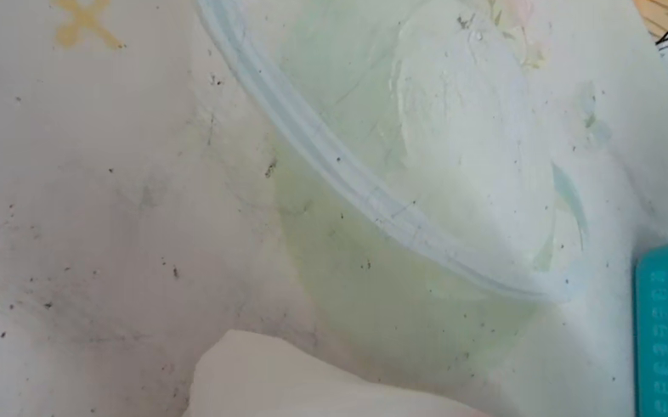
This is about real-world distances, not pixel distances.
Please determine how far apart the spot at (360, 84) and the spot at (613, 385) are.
Around 24.6 cm.
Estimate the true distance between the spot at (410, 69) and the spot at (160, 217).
Around 14.3 cm.
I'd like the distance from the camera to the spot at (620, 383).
Around 36.3 cm.
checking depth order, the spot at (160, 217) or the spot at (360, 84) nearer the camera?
The spot at (160, 217).
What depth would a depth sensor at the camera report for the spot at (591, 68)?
Around 38.7 cm.
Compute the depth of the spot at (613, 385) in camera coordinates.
Around 35.7 cm.
